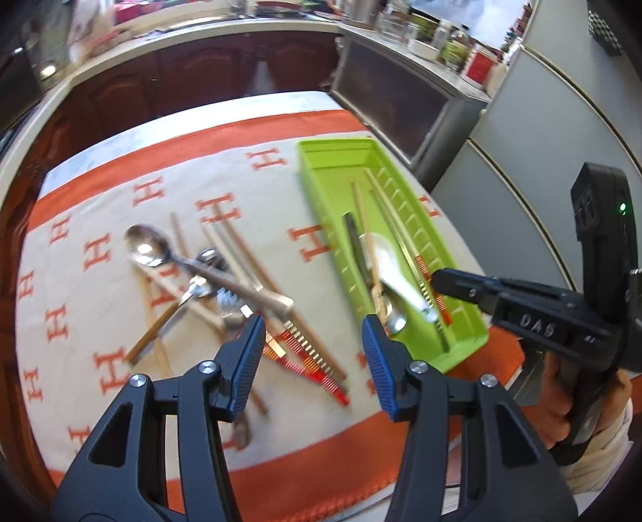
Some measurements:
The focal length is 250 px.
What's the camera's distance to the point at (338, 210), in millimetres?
300mm
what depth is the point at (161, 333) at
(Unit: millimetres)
197mm
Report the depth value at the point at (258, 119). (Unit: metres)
0.381m
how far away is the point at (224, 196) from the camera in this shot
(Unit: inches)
11.3in
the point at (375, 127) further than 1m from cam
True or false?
False
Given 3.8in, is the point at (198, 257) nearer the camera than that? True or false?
False
